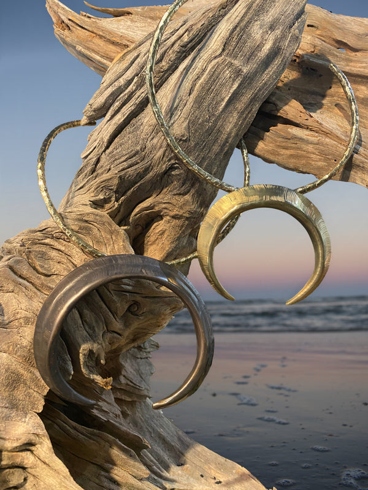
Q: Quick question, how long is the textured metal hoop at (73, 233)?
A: 0.131 metres
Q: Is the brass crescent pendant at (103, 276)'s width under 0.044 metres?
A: nope
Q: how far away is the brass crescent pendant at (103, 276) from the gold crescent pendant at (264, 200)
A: 0.106 metres
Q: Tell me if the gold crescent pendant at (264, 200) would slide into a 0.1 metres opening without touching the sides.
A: yep
